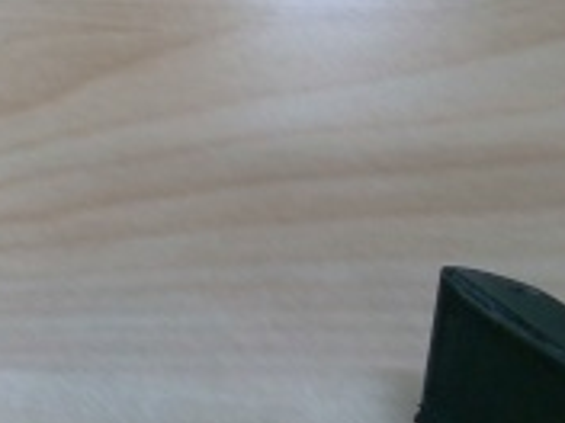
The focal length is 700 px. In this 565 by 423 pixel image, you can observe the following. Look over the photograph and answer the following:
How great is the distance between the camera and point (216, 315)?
4.86 inches

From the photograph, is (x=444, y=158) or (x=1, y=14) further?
(x=1, y=14)

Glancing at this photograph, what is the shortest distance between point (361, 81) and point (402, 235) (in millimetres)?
38

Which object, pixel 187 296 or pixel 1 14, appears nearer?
pixel 187 296

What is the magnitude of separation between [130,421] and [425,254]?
0.059 metres

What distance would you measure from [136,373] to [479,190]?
71 millimetres

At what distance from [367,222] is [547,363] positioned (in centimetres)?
6.0

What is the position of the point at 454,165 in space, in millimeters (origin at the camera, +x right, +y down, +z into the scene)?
(31, -8, 142)

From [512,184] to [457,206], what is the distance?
1.1 cm

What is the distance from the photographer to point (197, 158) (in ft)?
0.469

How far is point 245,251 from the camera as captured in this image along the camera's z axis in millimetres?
131

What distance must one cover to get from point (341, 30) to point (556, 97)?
0.147 feet

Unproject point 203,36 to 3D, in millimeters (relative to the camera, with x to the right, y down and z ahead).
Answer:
(-18, -40, 162)

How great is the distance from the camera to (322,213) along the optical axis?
13.6 cm

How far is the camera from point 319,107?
0.492 feet

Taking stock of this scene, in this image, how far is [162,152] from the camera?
144 mm

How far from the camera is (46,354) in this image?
4.65 inches

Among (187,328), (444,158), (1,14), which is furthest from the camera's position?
(1,14)

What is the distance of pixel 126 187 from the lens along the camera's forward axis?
13.9 cm

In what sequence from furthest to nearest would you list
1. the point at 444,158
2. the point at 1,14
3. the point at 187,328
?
1. the point at 1,14
2. the point at 444,158
3. the point at 187,328

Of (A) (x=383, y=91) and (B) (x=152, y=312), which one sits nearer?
(B) (x=152, y=312)

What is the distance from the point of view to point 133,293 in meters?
0.125

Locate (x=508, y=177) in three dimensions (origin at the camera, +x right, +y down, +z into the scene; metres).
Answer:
(0.040, -0.006, 0.140)
